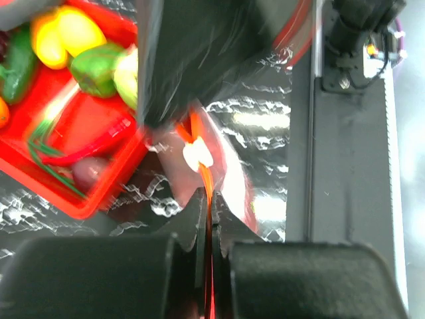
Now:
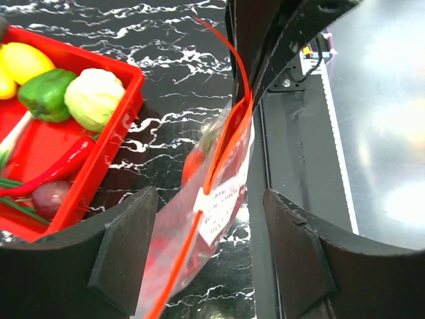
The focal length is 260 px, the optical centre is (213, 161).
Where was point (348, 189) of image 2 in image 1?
[398, 208]
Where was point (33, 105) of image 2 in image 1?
[83, 78]
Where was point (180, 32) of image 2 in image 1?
hidden
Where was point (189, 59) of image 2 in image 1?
hidden
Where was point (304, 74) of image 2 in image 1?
[366, 77]
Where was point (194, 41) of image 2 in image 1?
hidden
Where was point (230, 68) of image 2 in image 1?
[285, 61]
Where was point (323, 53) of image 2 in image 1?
[390, 54]
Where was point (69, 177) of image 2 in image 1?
[109, 154]
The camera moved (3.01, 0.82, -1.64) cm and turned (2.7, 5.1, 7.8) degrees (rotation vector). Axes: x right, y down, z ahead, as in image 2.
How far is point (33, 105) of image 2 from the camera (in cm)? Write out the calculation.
In image 1: (83, 78)
Lens distortion: small
Without the rotation = (83, 78) rotated by (-2.7, -5.1, -7.8) degrees = (45, 108)
Shift in x = 45 - 33 = 12 px
Pixels from centre = 45 - 213 = -168 px
Depth = (focal length · move right - pixels from centre · move ahead) / shift = (260 · 3.01 - (-168) · (-1.64)) / 12 = (782.6 - 275.52) / 12 = 507.08 / 12 = 42.3 cm
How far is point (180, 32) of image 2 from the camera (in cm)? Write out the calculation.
In image 1: hidden, so can't triangulate
Depth by eye ≈ 53.3 cm
